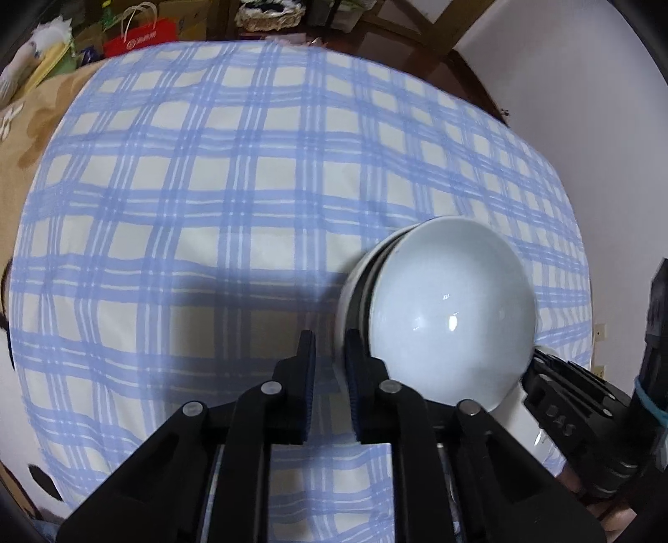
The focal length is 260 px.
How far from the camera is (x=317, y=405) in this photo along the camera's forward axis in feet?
0.476

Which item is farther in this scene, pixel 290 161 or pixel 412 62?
pixel 412 62

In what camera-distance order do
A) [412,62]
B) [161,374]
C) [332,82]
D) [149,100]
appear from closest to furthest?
[161,374] → [149,100] → [332,82] → [412,62]

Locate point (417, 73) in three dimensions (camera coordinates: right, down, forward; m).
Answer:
(0.504, -1.155, 1.101)

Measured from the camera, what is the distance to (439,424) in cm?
6.5

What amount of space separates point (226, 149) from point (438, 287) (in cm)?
18.1

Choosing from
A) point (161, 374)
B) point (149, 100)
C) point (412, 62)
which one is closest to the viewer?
point (161, 374)

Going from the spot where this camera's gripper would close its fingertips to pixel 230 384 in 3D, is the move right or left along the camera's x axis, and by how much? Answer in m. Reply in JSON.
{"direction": "left", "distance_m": 0.058}

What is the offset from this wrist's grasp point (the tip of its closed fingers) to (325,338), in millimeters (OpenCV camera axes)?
(-3, 7, 26)

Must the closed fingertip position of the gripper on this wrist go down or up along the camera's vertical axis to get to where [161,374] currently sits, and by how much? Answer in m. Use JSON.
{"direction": "down", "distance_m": 0.025}

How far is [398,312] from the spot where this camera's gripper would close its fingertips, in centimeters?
4.7

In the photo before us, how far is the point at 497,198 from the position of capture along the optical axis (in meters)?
0.253

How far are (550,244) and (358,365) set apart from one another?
370mm

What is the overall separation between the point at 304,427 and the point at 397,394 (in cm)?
3.1

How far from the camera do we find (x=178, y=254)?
142mm

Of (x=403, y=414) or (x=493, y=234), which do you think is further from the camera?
(x=493, y=234)

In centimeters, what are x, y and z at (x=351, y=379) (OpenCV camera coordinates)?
(0.8, 4.0, 8.9)

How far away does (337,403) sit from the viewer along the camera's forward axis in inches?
5.86

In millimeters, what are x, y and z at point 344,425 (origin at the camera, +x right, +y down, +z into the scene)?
(9, 100, 147)

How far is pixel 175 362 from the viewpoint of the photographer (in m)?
0.123

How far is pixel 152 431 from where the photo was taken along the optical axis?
10.6cm

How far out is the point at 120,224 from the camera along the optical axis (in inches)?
5.14

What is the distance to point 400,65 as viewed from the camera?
1.059m

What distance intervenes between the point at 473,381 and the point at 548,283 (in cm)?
22.9

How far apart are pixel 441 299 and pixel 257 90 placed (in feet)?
0.751

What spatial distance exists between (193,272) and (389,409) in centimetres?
13.1

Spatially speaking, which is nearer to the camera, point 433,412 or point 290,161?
point 433,412
